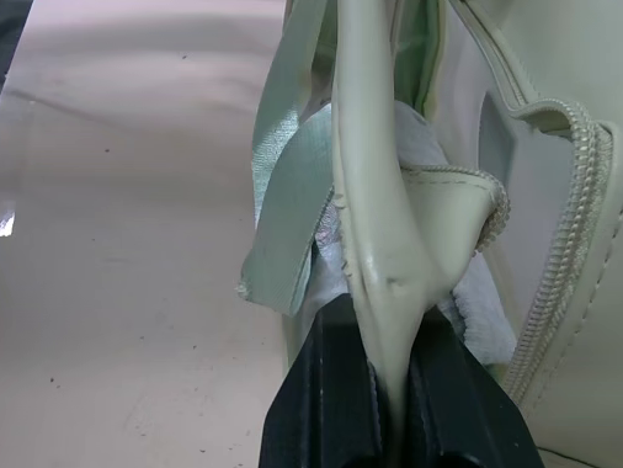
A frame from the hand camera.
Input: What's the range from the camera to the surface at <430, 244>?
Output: 7.5 cm.
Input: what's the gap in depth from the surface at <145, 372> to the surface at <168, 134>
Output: 11.0 cm.
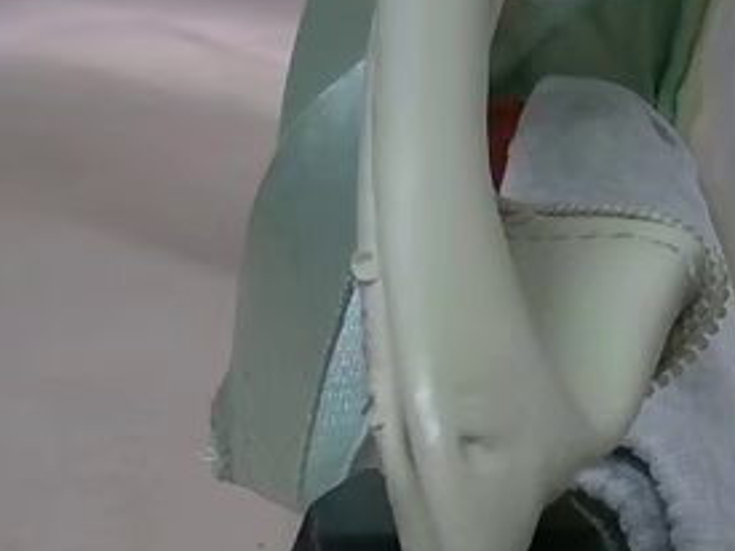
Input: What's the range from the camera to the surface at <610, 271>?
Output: 8.7 cm.
